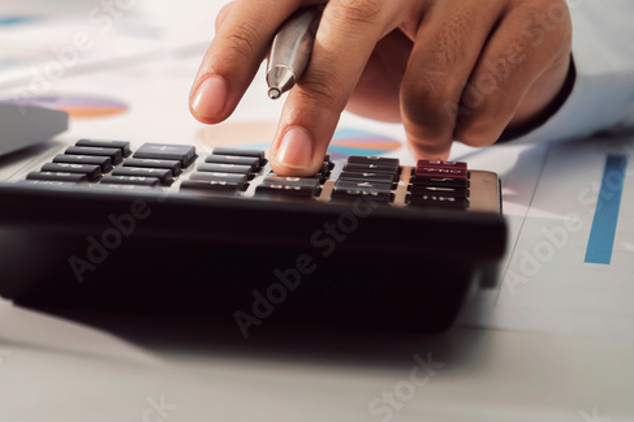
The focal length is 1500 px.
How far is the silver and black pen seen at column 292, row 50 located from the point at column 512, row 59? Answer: 8.2 centimetres
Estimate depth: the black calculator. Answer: 33.5 centimetres
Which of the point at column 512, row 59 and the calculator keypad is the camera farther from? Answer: the point at column 512, row 59
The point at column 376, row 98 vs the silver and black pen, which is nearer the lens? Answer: the silver and black pen
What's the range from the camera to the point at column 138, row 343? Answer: 35.6 centimetres
